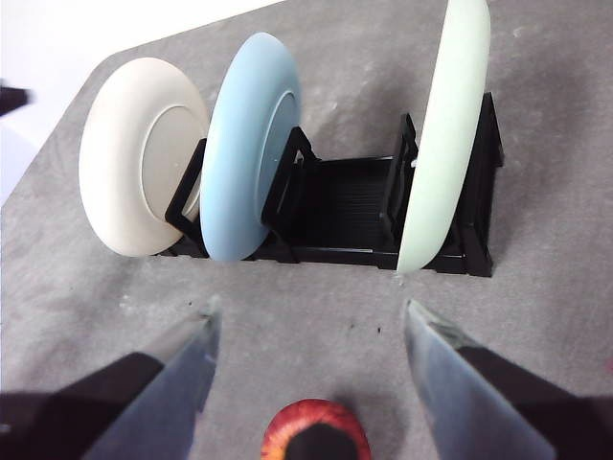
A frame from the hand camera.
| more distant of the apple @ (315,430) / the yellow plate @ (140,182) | yellow plate |
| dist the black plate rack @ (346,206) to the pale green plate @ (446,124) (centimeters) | 22.3 |
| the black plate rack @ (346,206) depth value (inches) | 17.0 |
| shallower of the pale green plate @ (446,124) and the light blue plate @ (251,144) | pale green plate |
